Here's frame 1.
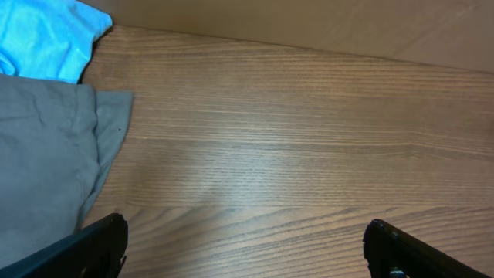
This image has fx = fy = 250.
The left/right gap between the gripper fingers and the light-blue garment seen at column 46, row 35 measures 9.8 inches left.
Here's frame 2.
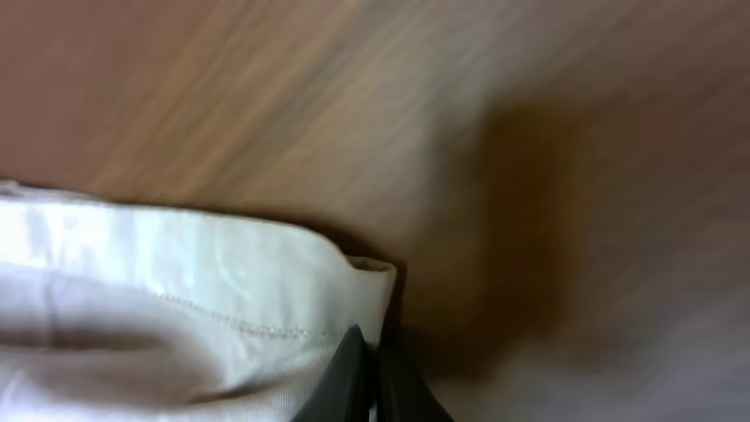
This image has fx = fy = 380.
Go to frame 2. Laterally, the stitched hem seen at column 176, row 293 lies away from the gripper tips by 2.5 inches left.
